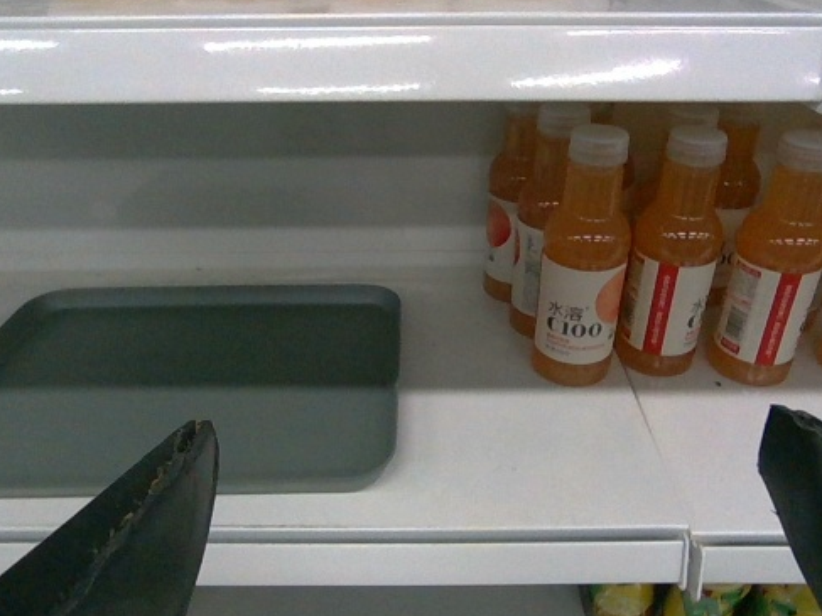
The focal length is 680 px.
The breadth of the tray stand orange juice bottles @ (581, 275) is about 6.0 centimetres.
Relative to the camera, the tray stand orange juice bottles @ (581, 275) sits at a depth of 49.5 centimetres.
